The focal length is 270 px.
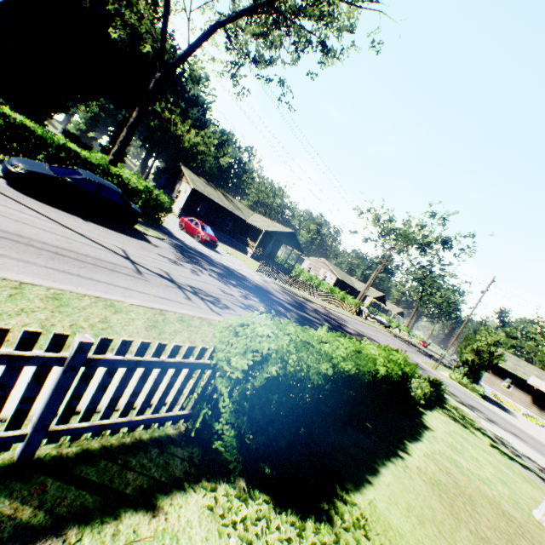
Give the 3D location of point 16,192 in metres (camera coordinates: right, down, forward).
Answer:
(-9.17, -2.88, 9.77)

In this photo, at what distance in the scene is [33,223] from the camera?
25.7 ft

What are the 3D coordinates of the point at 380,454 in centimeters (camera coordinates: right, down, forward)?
(242, 408, 612)

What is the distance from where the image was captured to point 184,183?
36.6 metres

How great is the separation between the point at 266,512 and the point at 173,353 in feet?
7.15

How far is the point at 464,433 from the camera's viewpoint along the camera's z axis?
1184 cm

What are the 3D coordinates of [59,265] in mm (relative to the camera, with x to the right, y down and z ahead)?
(-4966, -169, 6344)

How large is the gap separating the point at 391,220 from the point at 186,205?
121 ft

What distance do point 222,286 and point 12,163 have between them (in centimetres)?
908

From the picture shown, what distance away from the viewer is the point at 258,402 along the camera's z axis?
130 inches

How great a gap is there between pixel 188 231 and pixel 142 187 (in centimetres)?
798

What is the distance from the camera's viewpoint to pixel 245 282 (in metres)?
17.8

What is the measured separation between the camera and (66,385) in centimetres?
242

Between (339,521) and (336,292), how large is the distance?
45162 mm

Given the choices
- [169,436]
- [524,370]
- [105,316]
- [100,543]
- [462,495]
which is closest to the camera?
[100,543]

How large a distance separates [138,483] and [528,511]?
10739 mm

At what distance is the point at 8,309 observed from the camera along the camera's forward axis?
400 centimetres

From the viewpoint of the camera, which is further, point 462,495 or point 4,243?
point 462,495

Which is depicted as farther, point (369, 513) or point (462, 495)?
point (462, 495)

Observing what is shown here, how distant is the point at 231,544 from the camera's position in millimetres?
2689

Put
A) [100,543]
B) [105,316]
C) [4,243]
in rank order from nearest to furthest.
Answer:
[100,543]
[105,316]
[4,243]

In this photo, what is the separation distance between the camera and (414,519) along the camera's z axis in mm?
4660

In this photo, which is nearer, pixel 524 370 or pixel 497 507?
pixel 497 507
